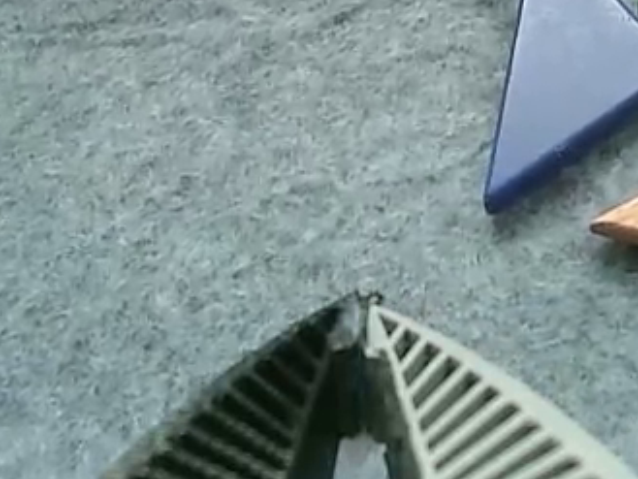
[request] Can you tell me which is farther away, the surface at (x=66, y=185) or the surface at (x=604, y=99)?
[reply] surface at (x=66, y=185)
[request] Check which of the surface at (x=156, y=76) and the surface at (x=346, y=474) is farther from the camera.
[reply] surface at (x=156, y=76)
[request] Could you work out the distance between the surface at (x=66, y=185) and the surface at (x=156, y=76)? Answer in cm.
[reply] 3.2
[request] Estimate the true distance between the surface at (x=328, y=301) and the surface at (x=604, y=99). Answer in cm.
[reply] 6.7
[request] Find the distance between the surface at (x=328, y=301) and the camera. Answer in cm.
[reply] 17.8
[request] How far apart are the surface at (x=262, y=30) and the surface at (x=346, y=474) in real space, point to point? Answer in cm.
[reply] 10.1
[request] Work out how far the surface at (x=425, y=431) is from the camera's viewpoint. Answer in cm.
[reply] 9.9
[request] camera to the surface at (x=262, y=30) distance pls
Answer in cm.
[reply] 20.4
